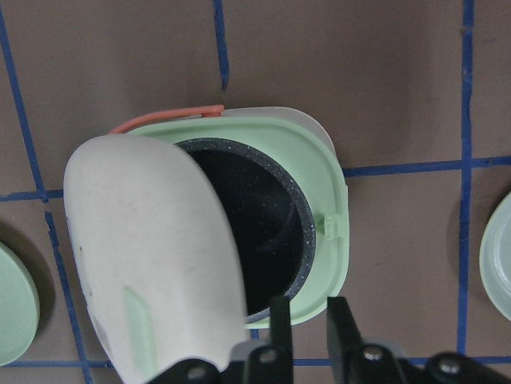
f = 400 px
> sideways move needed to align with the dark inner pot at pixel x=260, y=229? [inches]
1.2 in to the left
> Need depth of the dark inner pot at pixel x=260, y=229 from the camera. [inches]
14.6 in
